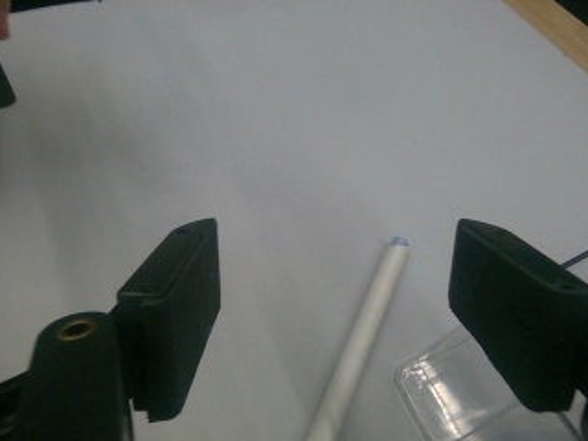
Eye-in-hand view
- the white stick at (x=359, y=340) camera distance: 20.9 cm.
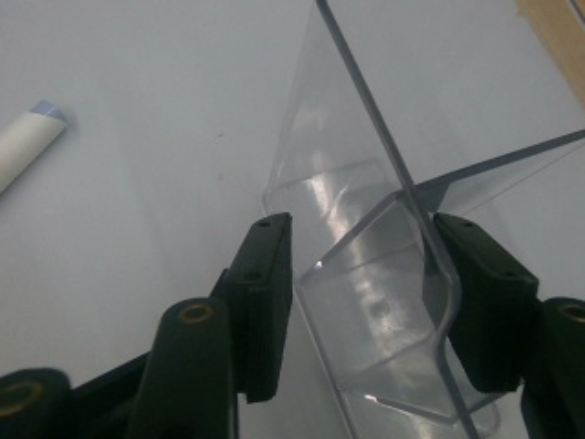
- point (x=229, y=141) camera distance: 17.6 cm.
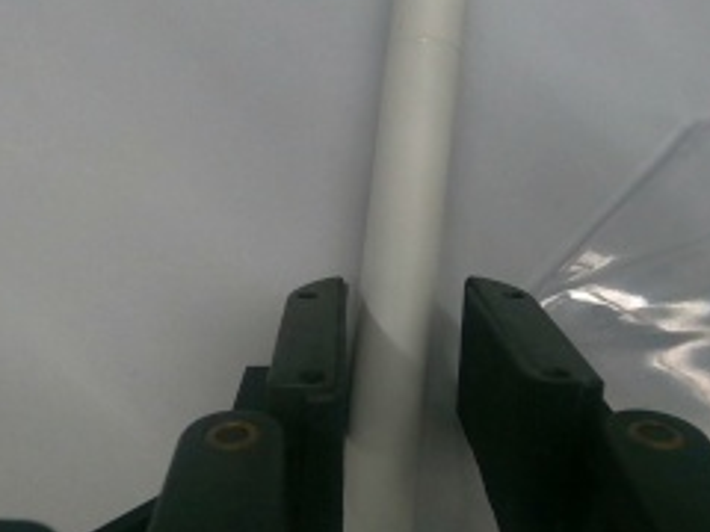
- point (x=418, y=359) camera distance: 8.9 cm.
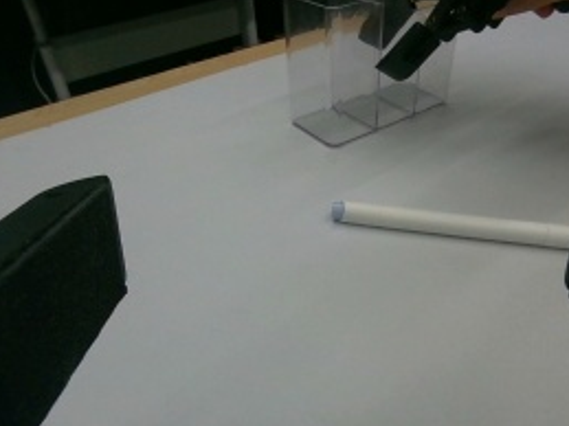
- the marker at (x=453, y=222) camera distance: 26.9 cm.
